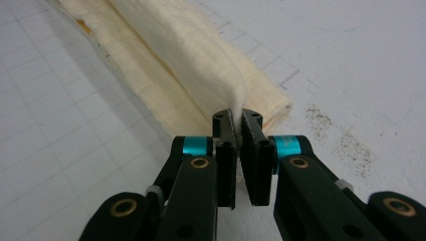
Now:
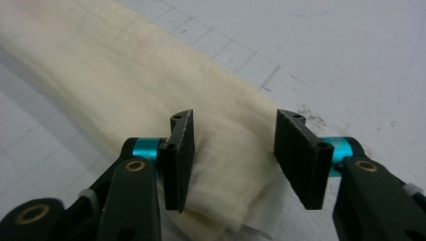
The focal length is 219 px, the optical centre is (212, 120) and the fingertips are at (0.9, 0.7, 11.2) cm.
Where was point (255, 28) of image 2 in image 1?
[283, 37]
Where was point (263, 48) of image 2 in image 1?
[287, 54]
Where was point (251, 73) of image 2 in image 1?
[273, 73]
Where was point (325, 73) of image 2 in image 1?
[339, 81]
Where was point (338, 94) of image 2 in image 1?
[348, 100]
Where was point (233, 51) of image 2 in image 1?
[260, 53]
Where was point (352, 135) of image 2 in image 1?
[355, 136]
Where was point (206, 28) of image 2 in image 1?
[240, 32]
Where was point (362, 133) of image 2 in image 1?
[364, 135]
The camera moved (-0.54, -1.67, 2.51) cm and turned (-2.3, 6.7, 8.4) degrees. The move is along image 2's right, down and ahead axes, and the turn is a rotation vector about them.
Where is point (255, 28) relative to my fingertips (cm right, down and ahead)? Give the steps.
In image 1: (283, 37)
Lens distortion: small
With the camera's turn undone = (283, 37) rotated by (2.3, -6.7, -8.4) degrees = (243, 22)
Shift in x = 243 − 255 = -12 px
Pixels from centre = 243 − 212 = 31 px
Depth = (focal length × move right − pixels from centre × move ahead) / shift = (219 × (-0.54) − 31 × 2.51) / (-12) = (-118.26 − 77.81) / (-12) = -196.07 / (-12) = 16.3 cm
Right of the camera = (x − centre x) × depth / focal length = (255 − 212) × 16.3 / 219 = 3.2 cm
Down from the camera = (y − centre y) × depth / focal length = (28 − 120) × 16.3 / 219 = -6.8 cm
Offset = (right, down, depth) − fingertips = (3.2, -6.8, 16.3) − (0.9, 0.7, 11.2) = (2.3, -7.5, 5.1) cm
Between the fingers? no
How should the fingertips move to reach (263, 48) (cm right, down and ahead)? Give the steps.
In image 1: (287, 54)
Lens distortion: small
With the camera's turn undone = (287, 54) rotated by (2.3, -6.7, -8.4) degrees = (250, 38)
Shift in x = 250 − 263 = -13 px
Pixels from centre = 250 − 212 = 38 px
Depth = (focal length × move right − pixels from centre × move ahead) / shift = (219 × (-0.54) − 38 × 2.51) / (-13) = (-118.26 − 95.38) / (-13) = -213.64 / (-13) = 16.4 cm
Right of the camera = (x − centre x) × depth / focal length = (263 − 212) × 16.4 / 219 = 3.8 cm
Down from the camera = (y − centre y) × depth / focal length = (48 − 120) × 16.4 / 219 = -5.4 cm
Offset = (right, down, depth) − fingertips = (3.8, -5.4, 16.4) − (0.9, 0.7, 11.2) = (2.9, -6.1, 5.2) cm
Between the fingers? no
